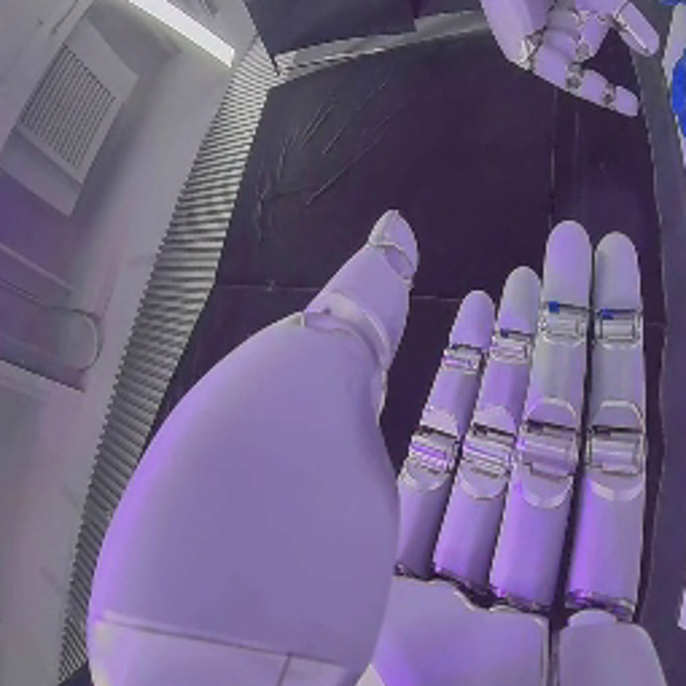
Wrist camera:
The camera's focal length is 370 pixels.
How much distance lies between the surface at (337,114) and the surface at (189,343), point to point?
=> roughly 80 centimetres
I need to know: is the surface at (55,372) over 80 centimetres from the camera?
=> yes
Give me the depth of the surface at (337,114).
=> 113 centimetres.
